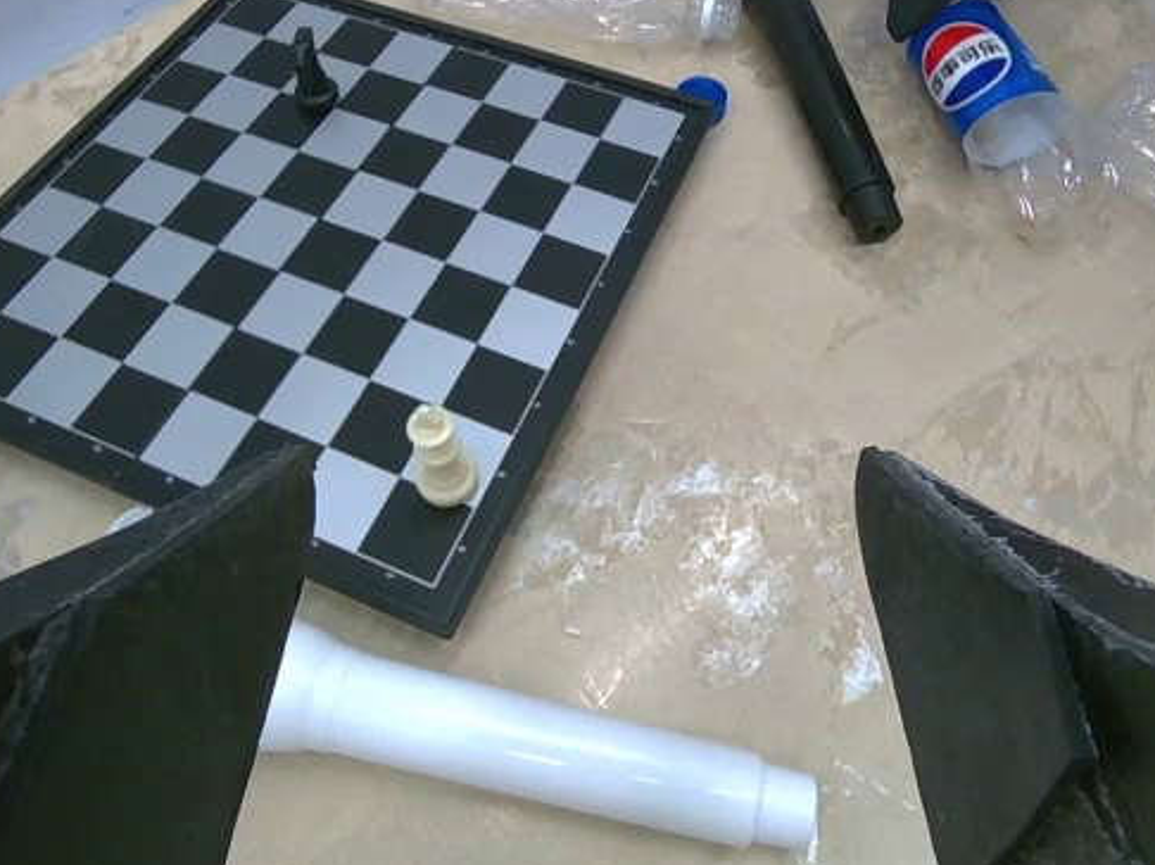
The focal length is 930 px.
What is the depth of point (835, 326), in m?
0.459
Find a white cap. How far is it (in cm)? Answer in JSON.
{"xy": [790, 794], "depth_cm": 31.7}
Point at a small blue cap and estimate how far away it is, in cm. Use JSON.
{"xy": [704, 89], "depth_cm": 53.3}
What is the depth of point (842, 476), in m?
0.414
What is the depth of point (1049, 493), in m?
0.412
